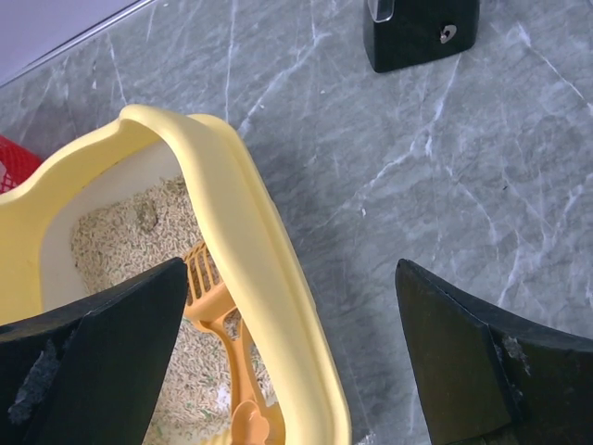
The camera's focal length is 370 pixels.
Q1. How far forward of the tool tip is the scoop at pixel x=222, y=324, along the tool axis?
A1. The fingertips would draw level with the scoop at pixel x=222, y=324 after a forward move of 6.1 cm.

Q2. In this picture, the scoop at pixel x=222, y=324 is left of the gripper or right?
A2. From the hand's current position, the scoop at pixel x=222, y=324 is to the left.

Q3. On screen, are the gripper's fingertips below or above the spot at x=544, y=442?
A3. The gripper's fingertips appear above the spot at x=544, y=442 in the image.

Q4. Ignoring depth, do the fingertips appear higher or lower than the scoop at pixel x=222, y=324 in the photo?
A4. In the photo, the fingertips appear higher than the scoop at pixel x=222, y=324.

